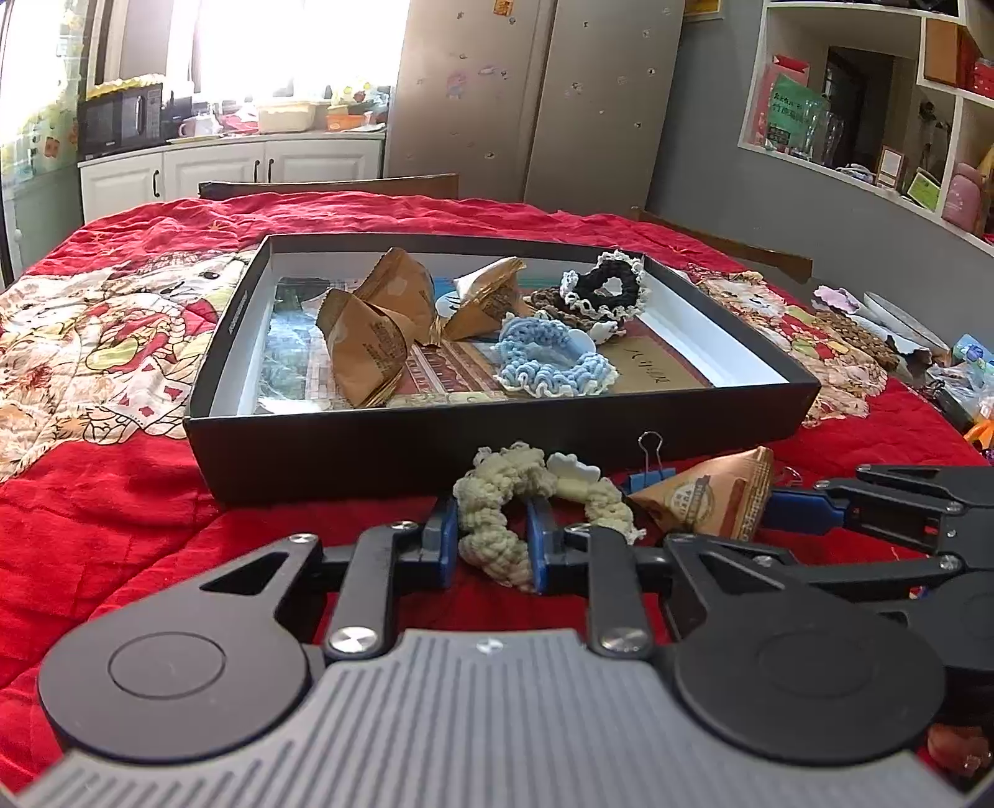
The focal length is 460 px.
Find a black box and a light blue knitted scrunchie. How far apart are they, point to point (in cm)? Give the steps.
Black box: pixel (395, 450), depth ~ 16.0 cm
Light blue knitted scrunchie: pixel (536, 348), depth ~ 24.8 cm
Difference across the image ~ 7.3 cm
Depth difference = 24.8 - 16.0 = 8.8 cm
Total distance = sqrt(difference across the image**2 + depth difference**2) = sqrt(7.3**2 + 8.8**2) = 11.4 cm
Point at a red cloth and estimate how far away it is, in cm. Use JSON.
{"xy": [143, 503], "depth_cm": 14.2}
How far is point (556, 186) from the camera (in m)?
1.416
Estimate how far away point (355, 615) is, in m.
0.066
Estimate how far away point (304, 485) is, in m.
0.158
